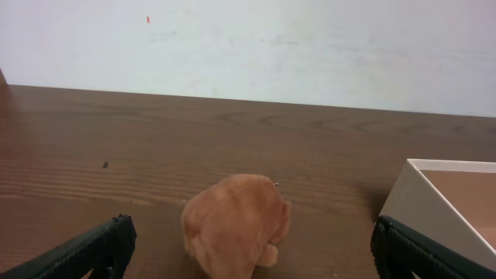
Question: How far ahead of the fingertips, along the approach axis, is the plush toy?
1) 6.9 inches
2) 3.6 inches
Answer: 2

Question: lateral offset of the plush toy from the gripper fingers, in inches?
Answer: 0.4 inches to the left.

